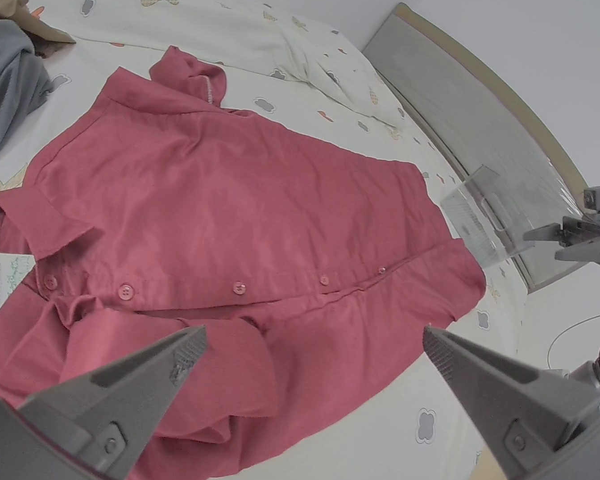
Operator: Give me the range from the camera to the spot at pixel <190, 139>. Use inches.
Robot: 9.4 in
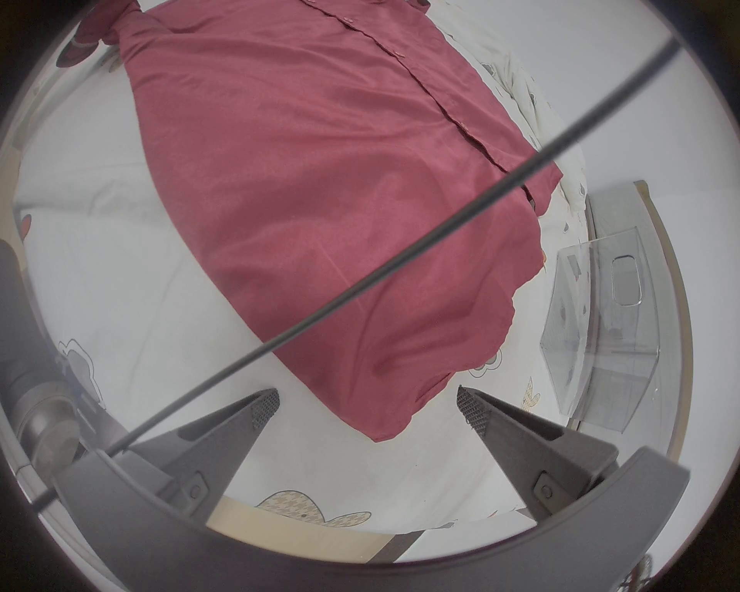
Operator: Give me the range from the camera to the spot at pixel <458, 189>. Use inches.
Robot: 4.9 in
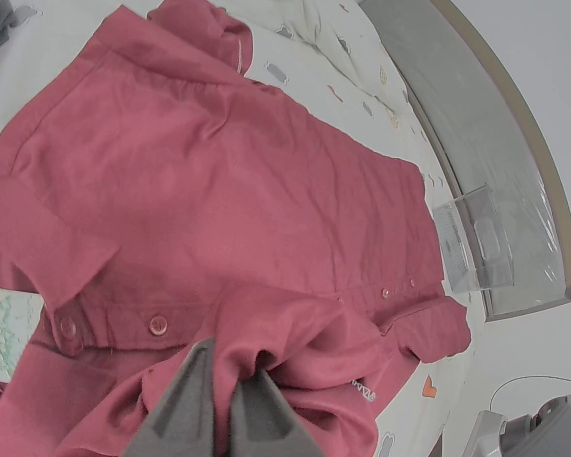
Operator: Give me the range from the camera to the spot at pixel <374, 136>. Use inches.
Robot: 19.5 in
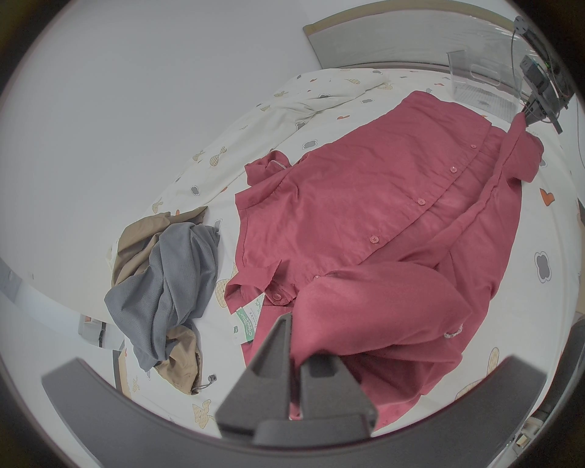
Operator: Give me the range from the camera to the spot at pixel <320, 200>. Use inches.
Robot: 10.6 in
